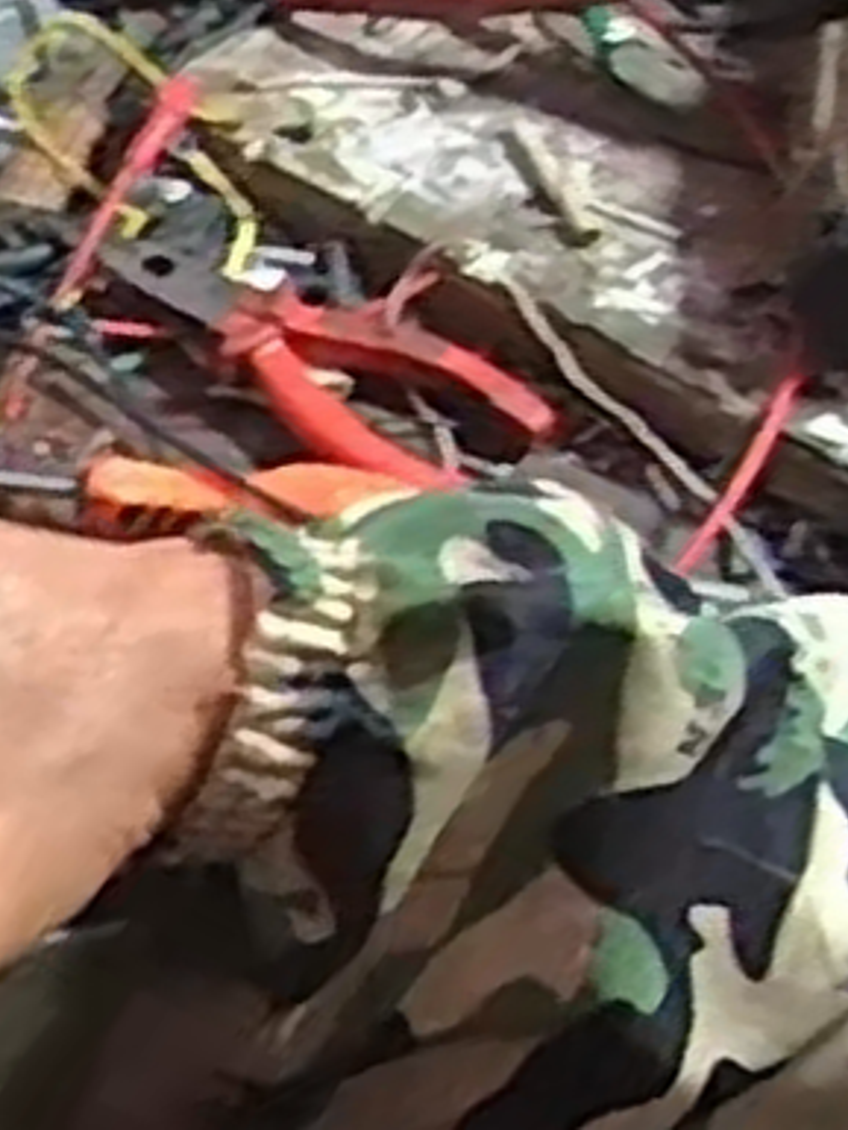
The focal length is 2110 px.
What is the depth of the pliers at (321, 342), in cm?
57.4
